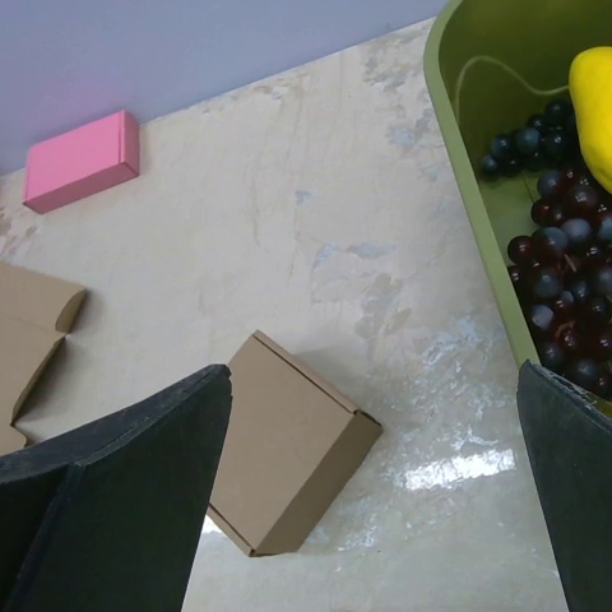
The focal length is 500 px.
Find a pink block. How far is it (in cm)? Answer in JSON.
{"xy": [92, 158], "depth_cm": 53.9}
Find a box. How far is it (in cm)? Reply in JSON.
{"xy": [296, 440], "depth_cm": 32.0}
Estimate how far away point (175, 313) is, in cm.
46.2
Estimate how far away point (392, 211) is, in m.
0.445
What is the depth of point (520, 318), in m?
0.205
